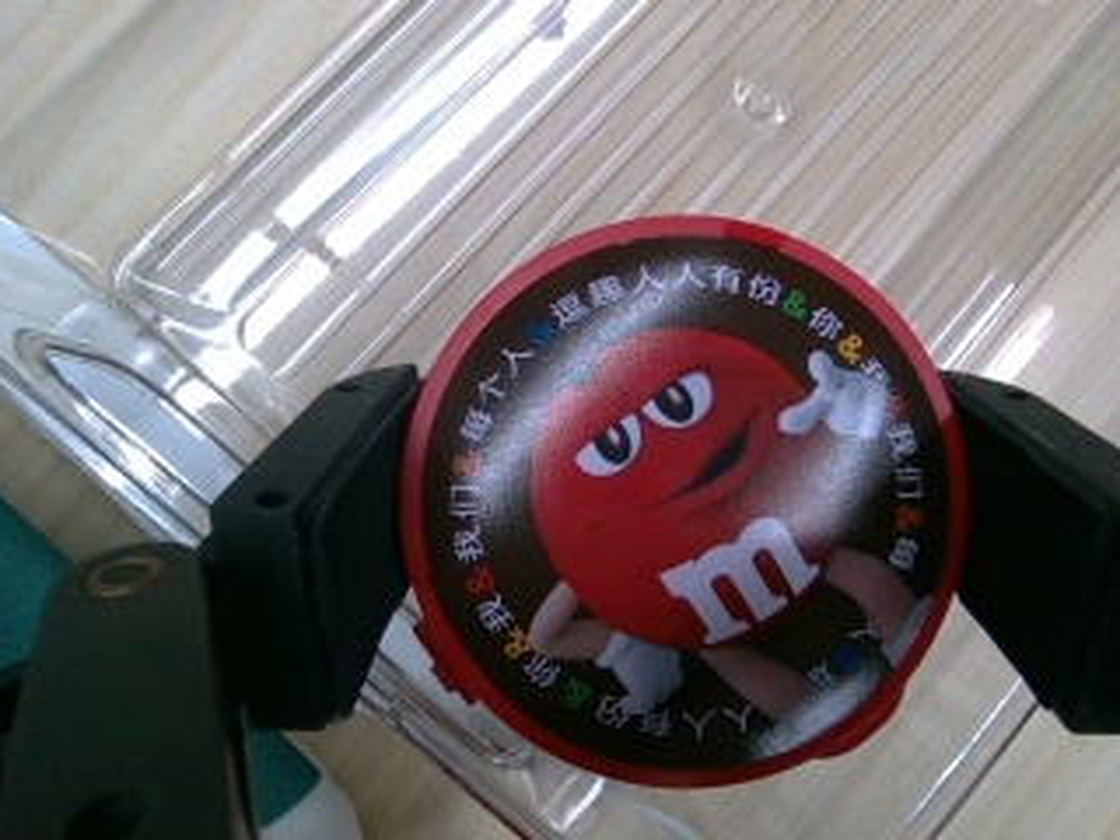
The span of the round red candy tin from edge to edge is 60 mm.
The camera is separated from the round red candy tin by 77 mm.
